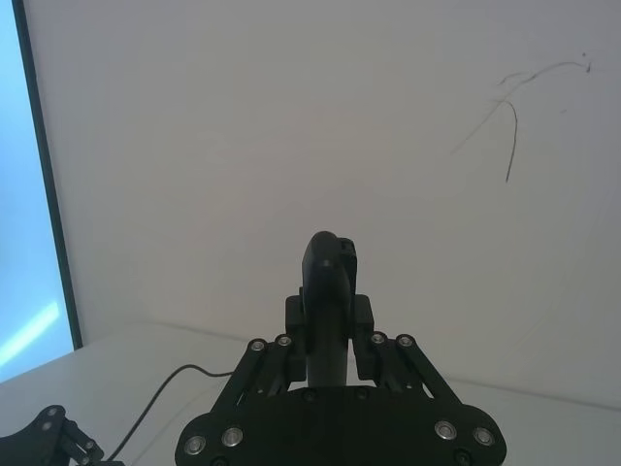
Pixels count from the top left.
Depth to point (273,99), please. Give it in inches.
26.4 inches
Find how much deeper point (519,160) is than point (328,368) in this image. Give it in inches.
14.8 inches
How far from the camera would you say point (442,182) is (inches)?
22.8 inches
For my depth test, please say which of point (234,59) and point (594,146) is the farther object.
point (234,59)
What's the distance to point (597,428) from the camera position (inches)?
20.1 inches
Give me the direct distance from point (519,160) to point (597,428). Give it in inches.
14.9 inches
